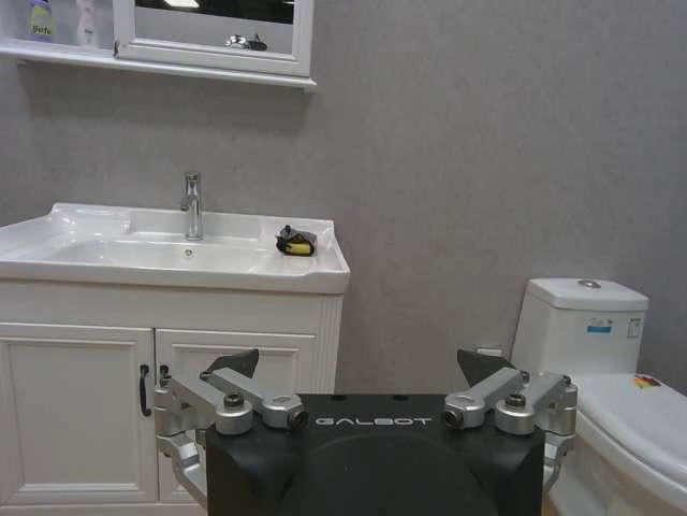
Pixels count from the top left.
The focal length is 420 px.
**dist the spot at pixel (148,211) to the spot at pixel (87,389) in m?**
0.485 metres

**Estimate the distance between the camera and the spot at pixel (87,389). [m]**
0.799 metres

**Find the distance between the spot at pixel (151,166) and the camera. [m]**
1.084 metres

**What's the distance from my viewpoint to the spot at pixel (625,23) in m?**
1.076 metres

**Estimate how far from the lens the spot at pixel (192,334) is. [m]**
0.792 metres

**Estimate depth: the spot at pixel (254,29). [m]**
0.998 metres

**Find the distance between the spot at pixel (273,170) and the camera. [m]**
1.109 metres

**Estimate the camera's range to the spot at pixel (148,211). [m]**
1.102 metres

